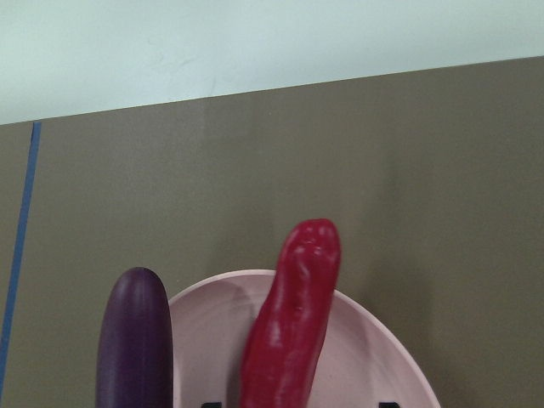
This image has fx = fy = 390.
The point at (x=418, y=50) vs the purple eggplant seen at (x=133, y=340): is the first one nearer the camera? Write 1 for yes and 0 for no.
0
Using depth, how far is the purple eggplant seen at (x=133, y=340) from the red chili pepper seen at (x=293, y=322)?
Roughly 3.2 inches
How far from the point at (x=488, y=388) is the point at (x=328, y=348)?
Roughly 3.4 inches
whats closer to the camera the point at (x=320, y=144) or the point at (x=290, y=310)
The point at (x=290, y=310)
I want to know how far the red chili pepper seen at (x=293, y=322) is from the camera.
Roughly 8.2 inches
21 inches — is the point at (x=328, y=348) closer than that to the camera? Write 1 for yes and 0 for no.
1
